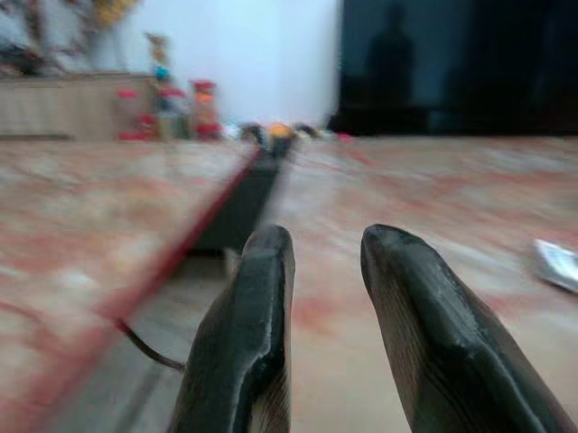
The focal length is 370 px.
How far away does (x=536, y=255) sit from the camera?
1.115ft

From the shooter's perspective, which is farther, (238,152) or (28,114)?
(28,114)

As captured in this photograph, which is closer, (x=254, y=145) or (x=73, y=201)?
(x=73, y=201)

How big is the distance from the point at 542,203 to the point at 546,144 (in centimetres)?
52.2

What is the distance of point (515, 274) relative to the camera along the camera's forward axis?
0.310 metres

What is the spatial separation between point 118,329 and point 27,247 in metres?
0.197

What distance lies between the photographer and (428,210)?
17.79 inches

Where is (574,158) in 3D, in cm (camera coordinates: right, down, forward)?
(62.2, -12.5, 79.3)

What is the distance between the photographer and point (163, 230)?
416 mm

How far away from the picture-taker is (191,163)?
30.09 inches

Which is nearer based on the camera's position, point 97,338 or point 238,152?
point 97,338

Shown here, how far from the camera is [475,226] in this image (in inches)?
15.94

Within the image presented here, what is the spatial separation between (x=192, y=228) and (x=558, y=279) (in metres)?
0.355

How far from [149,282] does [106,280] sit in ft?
0.128

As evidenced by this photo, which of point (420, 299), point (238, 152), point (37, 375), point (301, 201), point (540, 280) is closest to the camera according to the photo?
point (420, 299)

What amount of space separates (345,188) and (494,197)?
0.200 metres

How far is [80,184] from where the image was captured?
0.597m

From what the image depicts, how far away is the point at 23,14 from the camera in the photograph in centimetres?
124.3

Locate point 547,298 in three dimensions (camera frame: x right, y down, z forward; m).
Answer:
(0.199, 0.063, 0.280)

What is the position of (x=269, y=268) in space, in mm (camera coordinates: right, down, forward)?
(-4, 10, 72)

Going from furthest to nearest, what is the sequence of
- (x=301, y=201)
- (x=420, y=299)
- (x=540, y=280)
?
(x=301, y=201) → (x=540, y=280) → (x=420, y=299)

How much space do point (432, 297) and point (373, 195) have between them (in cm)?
46.0

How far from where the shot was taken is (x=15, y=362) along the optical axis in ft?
0.767
